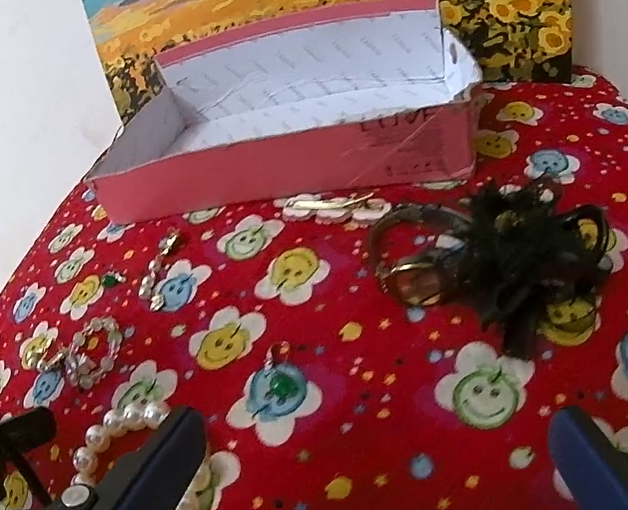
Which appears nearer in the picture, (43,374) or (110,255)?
(43,374)

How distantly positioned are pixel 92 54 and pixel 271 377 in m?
0.502

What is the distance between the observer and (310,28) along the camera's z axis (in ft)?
1.079

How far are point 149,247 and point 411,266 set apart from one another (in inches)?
7.37

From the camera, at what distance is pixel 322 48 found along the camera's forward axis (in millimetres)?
343

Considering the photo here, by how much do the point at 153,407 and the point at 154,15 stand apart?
38.2 cm

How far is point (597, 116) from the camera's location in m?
0.261

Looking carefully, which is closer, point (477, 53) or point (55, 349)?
point (55, 349)

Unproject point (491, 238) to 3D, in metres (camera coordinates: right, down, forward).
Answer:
(0.070, -0.008, 0.155)

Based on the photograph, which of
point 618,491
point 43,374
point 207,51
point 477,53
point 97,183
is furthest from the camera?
point 207,51

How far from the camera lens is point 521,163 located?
0.779ft

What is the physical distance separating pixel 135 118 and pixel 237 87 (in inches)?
4.09

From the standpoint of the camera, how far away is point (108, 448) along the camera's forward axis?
168mm

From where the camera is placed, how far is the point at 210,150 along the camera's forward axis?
0.802ft

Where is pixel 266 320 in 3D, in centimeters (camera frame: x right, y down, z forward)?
(-2.4, 3.1, 20.1)

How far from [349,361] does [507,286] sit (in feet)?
0.238

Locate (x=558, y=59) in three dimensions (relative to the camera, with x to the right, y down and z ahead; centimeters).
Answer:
(21.6, -18.9, 30.5)

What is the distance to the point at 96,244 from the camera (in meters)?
0.302

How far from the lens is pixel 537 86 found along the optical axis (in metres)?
0.316

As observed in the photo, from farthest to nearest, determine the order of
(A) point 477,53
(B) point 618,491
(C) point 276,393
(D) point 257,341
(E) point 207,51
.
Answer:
1. (E) point 207,51
2. (A) point 477,53
3. (D) point 257,341
4. (C) point 276,393
5. (B) point 618,491

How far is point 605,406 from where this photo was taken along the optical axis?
0.121 meters

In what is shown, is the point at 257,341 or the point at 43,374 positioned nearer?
the point at 257,341

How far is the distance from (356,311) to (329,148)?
9.8 cm
